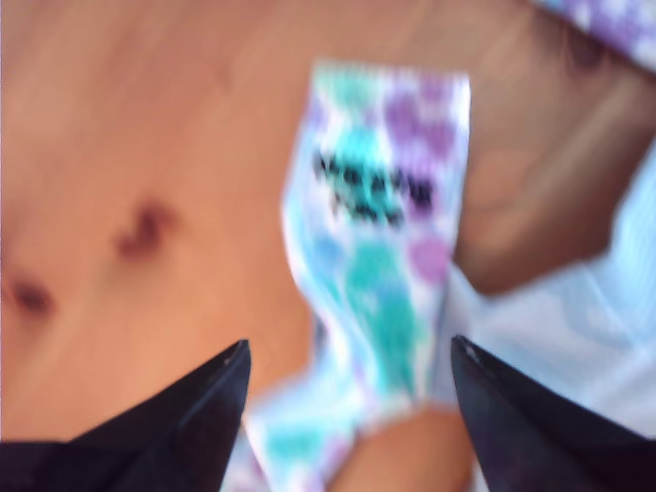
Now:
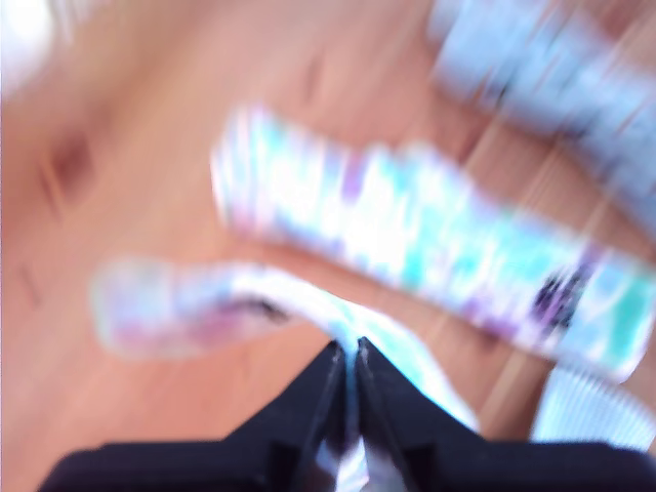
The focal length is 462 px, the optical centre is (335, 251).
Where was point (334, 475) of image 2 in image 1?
moved
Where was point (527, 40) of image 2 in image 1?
out of view
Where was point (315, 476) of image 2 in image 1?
on the gripper
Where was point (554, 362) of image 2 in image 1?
out of view
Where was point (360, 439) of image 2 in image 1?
moved
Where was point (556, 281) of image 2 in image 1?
out of view
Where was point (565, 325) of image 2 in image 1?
out of view
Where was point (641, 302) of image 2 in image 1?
out of view
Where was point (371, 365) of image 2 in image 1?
on the gripper
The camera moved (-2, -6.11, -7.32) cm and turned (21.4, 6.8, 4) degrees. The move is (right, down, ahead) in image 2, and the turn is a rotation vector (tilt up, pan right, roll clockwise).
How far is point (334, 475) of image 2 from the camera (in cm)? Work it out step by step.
Match in image 1: it moved, so can't triangulate
Depth ≈ 10.8 cm
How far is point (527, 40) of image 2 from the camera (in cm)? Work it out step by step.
Match in image 1: out of view, so can't triangulate
Depth ≈ 33.6 cm
